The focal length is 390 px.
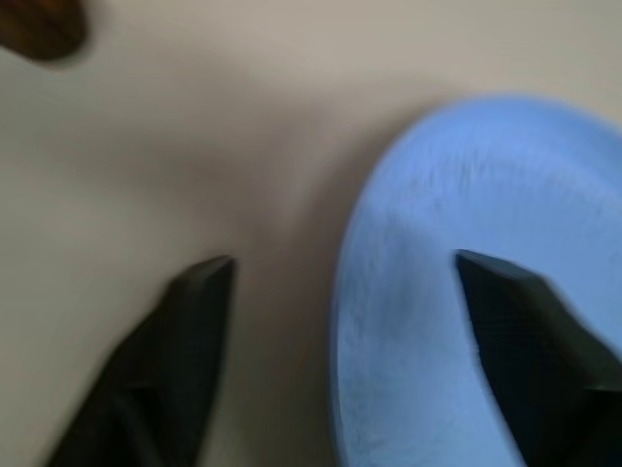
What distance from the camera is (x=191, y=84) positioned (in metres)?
0.120

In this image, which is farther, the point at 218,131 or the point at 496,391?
the point at 218,131

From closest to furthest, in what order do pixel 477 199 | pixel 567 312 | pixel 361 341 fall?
pixel 567 312 < pixel 361 341 < pixel 477 199

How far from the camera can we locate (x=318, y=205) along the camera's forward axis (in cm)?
12.2

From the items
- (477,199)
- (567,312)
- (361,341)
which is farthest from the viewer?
(477,199)

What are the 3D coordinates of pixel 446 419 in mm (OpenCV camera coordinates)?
(40, 54, 110)

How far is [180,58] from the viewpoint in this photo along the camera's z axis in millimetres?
121

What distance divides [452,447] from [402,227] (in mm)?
65

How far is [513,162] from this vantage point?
15.8 centimetres

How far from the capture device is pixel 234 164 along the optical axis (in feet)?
0.383

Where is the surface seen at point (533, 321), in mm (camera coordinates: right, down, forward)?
(42, 16, 71)

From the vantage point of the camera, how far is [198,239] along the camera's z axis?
10.5 cm

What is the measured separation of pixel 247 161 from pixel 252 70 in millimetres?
34

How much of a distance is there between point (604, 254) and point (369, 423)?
14.0 centimetres

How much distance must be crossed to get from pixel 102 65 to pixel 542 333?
5.15 inches

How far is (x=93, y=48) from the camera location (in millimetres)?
113

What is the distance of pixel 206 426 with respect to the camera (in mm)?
76

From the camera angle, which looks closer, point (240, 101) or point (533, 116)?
point (240, 101)

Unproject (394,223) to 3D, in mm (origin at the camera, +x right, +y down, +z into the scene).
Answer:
(28, -3, 122)

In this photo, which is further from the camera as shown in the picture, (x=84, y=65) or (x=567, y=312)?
(x=84, y=65)

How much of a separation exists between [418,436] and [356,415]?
0.066 feet

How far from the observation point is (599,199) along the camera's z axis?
0.570 feet

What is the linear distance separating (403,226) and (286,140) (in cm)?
4.7
